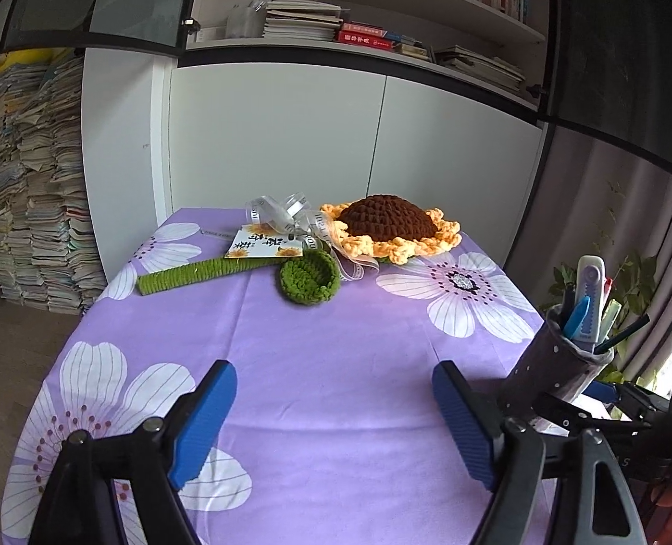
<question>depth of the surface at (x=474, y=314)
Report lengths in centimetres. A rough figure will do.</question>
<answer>It's about 34 centimeters away.</answer>
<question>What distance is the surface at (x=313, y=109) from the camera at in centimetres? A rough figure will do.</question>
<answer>The surface at (x=313, y=109) sits about 61 centimeters away.</answer>
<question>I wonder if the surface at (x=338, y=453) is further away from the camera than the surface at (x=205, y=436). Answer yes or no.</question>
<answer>yes</answer>
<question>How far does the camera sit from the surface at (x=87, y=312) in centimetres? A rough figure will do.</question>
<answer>24 centimeters, roughly.</answer>
